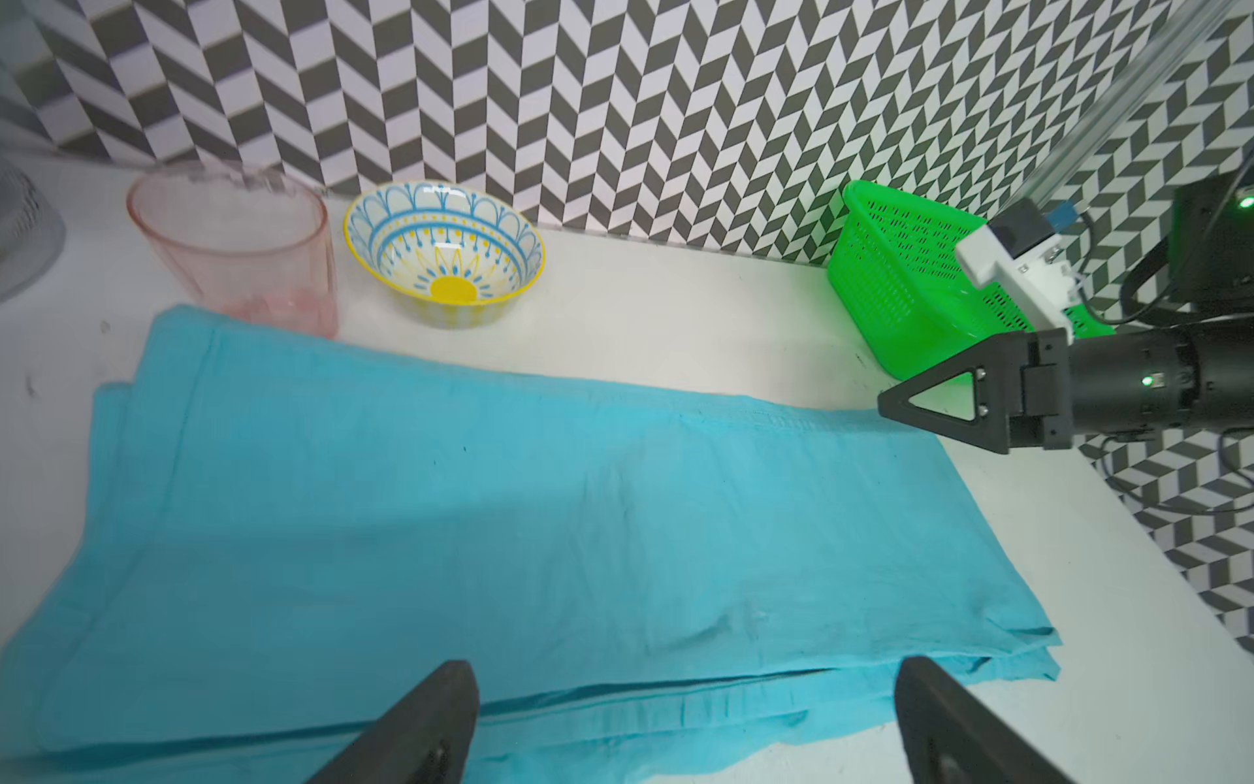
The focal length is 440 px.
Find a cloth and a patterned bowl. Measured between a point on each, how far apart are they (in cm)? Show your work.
Cloth: at (686, 567), depth ~ 28.5 cm
Patterned bowl: at (454, 251), depth ~ 37.1 cm
Gap across the image ~ 29.0 cm
Depth gap = 37.1 - 28.5 = 8.6 cm
Straight-line distance = sqrt(gap across the image**2 + depth gap**2) = sqrt(29.0**2 + 8.6**2) = 30.2 cm
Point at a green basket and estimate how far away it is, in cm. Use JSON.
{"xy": [921, 314], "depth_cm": 45.2}
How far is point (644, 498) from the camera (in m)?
0.306
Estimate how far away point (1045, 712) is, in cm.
32.0
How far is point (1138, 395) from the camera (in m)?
0.243
